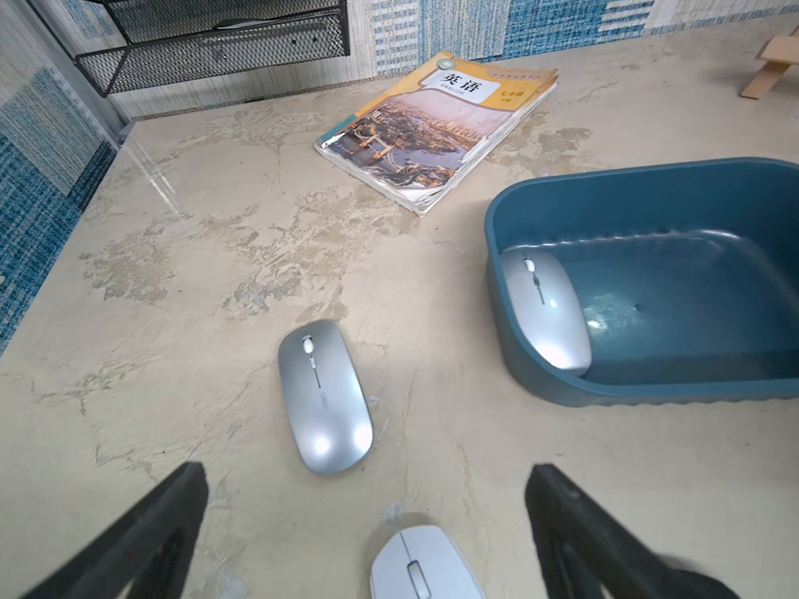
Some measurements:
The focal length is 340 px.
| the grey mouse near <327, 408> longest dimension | 10 cm |
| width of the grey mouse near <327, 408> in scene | 5 cm |
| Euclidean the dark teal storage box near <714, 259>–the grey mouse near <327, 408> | 33 cm |
